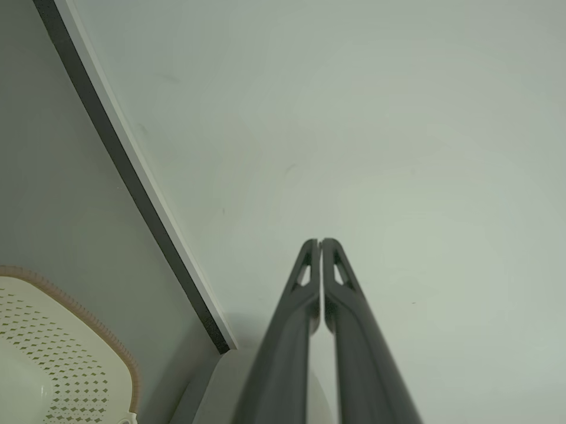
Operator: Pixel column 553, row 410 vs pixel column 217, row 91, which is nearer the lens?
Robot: pixel column 217, row 91
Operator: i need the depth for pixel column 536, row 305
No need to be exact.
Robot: 63 centimetres
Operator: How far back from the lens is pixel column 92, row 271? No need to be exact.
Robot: 57 centimetres
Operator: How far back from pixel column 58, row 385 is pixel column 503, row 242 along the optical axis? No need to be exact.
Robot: 14 centimetres
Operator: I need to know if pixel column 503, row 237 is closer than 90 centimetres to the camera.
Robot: yep
